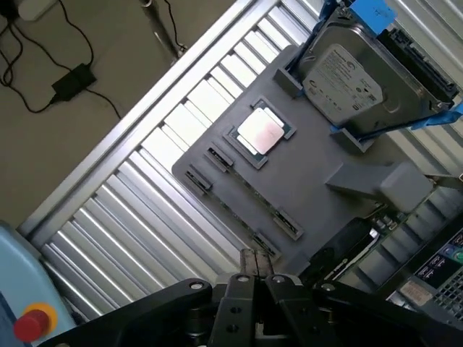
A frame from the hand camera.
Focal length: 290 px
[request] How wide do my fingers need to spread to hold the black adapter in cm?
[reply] 9.3
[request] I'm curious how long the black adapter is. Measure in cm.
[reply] 20.2
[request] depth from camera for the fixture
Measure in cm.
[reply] 33.2
